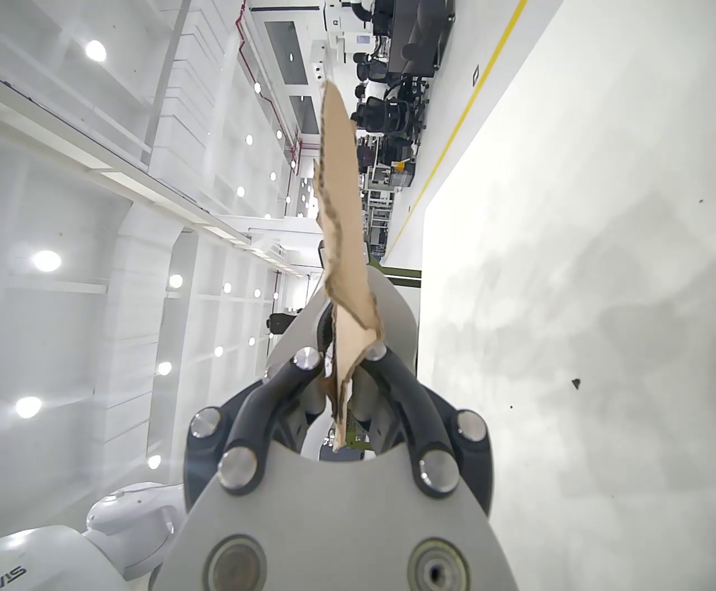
Question: Camera distance of the spot at x=263, y=109? A rough figure will do.
Answer: About 5.5 m.

Question: I want to know how far the spot at x=455, y=29 is from the camera. A rough figure will do.
Answer: About 1.9 m.

Question: Give me the range from the camera to the spot at x=422, y=154. A rough figure will do.
Answer: About 2.8 m.

